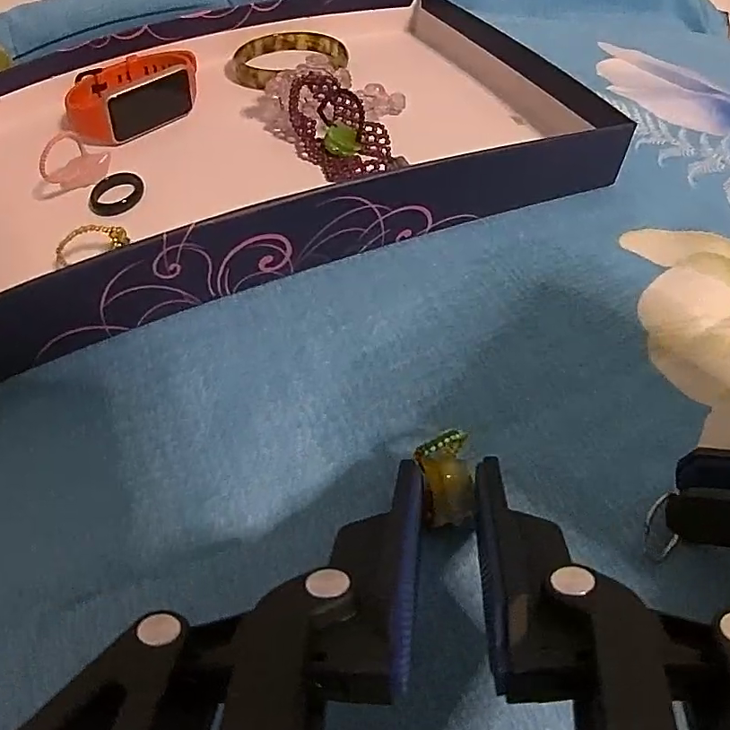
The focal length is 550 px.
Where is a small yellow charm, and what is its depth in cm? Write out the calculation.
Location: (444, 497)
Edges: (438, 436), (450, 526)
Span in the image = sqrt((450 - 438)^2 + (526 - 436)^2) = 91 px
Physical span ≈ 2.2 cm
Distance from the camera = focal length * physical span / span in the image = 550 * 2.2 / 91 = 13.3 cm
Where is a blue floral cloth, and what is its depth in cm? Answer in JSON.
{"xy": [80, 521], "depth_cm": 10.9}
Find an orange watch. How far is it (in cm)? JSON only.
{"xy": [135, 103], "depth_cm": 19.5}
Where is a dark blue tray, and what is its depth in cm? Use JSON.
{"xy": [259, 278], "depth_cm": 16.2}
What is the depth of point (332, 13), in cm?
28.0
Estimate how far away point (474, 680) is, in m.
0.103
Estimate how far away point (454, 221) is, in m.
0.192
